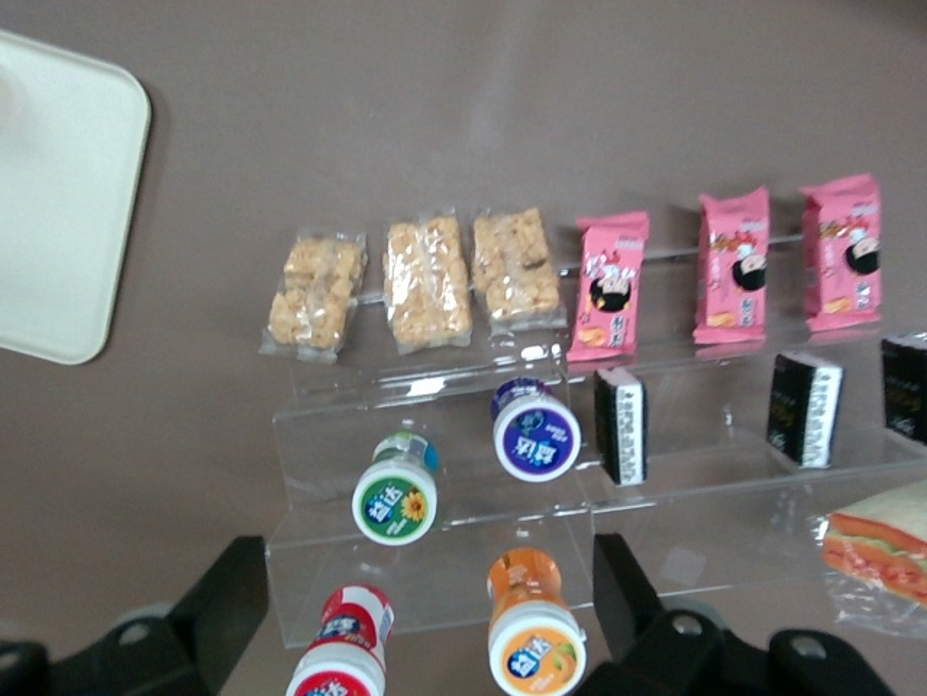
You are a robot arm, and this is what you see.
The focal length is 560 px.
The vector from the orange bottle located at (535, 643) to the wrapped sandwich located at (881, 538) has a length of 23 centimetres.
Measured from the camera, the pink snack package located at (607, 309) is 45 centimetres away.
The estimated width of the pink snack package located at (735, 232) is 5 centimetres.
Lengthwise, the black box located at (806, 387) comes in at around 8 centimetres.
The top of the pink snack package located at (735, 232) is 6 centimetres above the work surface.
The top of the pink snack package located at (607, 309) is 7 centimetres above the work surface.
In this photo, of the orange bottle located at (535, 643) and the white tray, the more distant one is the white tray.
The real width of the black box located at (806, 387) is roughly 5 centimetres.
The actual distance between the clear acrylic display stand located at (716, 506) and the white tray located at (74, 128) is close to 68 centimetres.
